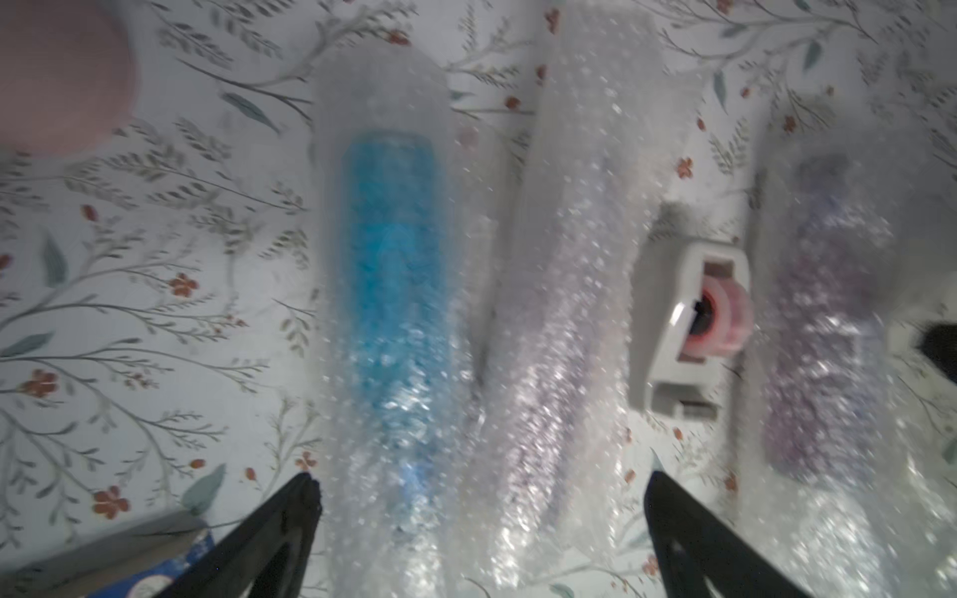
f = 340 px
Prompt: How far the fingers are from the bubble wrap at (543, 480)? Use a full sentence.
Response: The gap from the gripper tips to the bubble wrap at (543, 480) is around 4.0 inches.

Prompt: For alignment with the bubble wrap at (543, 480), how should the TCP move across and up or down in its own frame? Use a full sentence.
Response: In gripper coordinates, pointing the fingers straight at the bubble wrap at (543, 480) calls for a shift of 1.4 inches to the right and 3.0 inches down.

